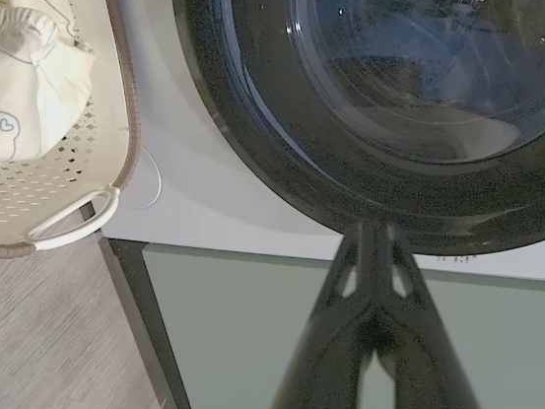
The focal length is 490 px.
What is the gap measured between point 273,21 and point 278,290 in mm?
346

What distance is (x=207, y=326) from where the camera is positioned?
2.435ft

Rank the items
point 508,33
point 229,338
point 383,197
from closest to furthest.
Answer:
point 508,33
point 383,197
point 229,338

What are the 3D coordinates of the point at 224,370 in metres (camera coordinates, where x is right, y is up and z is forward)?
(-0.069, -0.255, 0.790)

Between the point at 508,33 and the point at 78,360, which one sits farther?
the point at 78,360

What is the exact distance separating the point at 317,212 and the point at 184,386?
0.491 meters

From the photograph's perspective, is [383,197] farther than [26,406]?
No

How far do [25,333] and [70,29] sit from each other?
1.200ft

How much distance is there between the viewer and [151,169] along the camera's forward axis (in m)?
0.618

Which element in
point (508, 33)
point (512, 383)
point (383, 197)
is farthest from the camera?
point (512, 383)

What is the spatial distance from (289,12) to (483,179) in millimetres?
254

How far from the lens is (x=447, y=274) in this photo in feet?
1.786

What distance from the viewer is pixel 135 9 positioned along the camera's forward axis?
51.3 cm

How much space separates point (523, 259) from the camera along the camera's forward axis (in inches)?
19.40

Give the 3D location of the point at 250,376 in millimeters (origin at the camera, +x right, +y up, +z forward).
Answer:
(-29, -263, 777)

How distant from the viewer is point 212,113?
0.495m

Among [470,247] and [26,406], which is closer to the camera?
[470,247]

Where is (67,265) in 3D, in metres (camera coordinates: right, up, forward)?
(-0.262, -0.079, 0.701)

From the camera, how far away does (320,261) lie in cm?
60.6

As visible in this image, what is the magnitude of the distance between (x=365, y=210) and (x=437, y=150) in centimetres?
9.7

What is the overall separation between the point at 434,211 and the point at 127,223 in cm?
40.9

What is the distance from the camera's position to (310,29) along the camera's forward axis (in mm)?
476

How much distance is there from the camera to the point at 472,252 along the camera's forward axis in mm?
465
